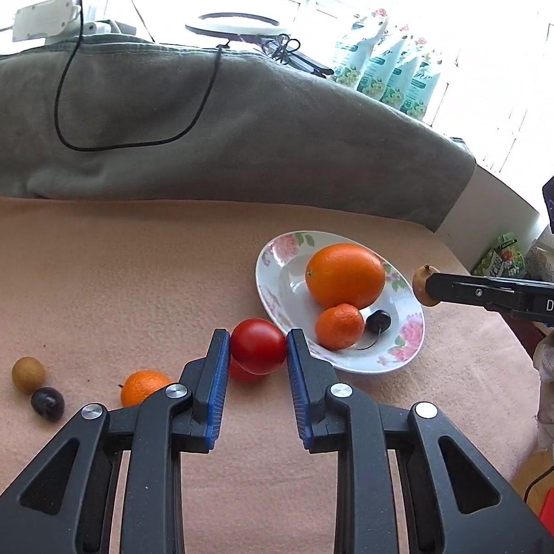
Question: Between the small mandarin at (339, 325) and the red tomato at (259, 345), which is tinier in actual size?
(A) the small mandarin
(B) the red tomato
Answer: B

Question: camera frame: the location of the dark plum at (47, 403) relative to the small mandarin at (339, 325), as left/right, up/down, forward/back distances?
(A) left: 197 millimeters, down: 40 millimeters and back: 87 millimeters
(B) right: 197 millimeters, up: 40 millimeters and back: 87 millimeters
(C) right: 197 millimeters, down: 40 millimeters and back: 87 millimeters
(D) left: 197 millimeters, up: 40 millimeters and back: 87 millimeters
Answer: A

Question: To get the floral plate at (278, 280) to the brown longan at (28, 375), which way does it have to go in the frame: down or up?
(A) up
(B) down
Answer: B

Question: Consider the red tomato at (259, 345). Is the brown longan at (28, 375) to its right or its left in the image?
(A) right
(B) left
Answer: B

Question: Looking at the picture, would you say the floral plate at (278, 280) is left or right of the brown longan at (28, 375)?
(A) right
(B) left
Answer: A

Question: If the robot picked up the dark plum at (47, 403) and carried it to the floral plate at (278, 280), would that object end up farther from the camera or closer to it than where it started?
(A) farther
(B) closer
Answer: A

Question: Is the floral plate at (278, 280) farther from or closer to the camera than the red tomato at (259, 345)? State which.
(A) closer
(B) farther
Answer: B

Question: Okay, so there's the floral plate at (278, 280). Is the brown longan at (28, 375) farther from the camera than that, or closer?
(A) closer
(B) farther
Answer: A

